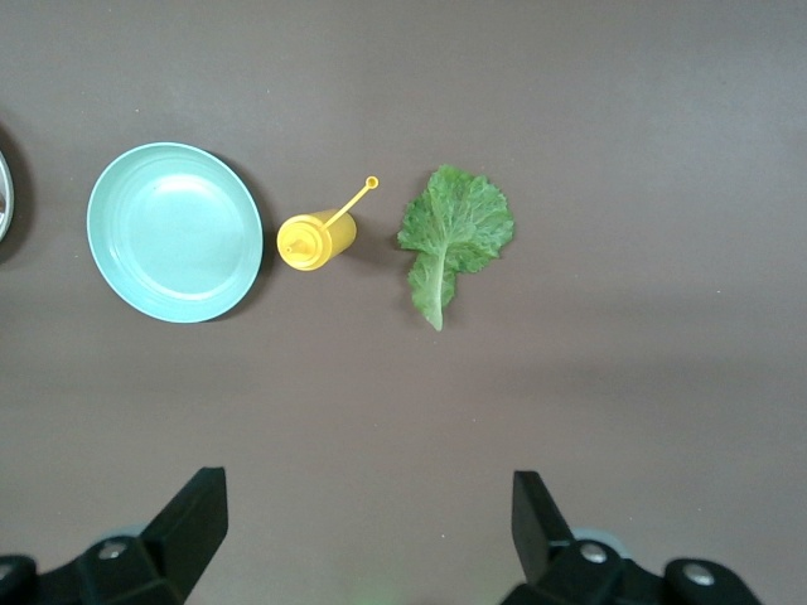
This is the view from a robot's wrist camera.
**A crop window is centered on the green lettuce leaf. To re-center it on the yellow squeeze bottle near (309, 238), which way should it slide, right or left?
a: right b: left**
b

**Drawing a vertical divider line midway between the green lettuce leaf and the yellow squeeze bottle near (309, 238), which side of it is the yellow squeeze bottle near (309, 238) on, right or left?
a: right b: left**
b

